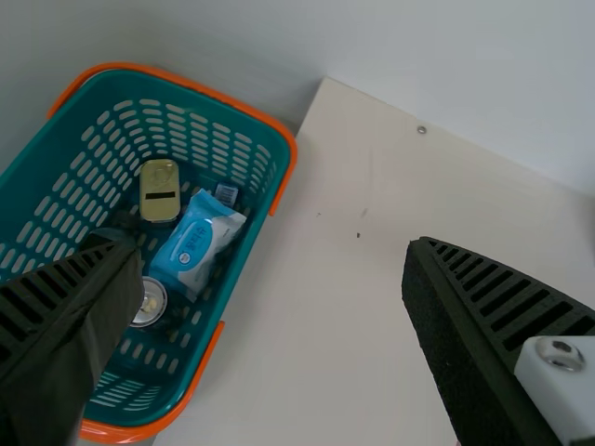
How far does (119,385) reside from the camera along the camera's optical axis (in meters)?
0.43

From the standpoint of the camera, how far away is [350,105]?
54.1 centimetres

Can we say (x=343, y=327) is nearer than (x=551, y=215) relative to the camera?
Yes

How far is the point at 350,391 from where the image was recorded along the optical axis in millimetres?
405

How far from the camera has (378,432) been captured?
1.298ft

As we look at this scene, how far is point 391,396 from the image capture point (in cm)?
41.1

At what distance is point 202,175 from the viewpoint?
60.4 cm

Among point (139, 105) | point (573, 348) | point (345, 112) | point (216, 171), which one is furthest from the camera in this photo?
point (216, 171)

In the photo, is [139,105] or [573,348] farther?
[139,105]

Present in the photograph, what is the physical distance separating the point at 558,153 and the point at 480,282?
55.5 centimetres

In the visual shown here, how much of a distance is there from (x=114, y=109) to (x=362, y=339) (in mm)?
426

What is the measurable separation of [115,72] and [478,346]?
484mm

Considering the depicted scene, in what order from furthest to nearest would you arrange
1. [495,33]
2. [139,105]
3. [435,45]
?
1. [139,105]
2. [435,45]
3. [495,33]

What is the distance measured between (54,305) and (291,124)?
619 millimetres

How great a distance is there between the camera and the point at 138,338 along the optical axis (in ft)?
1.67

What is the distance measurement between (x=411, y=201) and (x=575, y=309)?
1.457 ft

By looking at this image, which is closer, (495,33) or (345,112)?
(495,33)

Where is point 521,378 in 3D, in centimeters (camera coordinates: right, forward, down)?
(4.0, 6.5, 2.9)

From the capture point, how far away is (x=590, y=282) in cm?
51.3

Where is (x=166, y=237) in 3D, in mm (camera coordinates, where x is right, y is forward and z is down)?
(-203, 562, 31)

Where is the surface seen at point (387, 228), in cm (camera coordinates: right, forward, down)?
(11.9, 48.4, 1.4)

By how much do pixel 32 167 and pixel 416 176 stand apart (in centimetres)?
47.2

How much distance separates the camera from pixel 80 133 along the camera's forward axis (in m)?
0.43
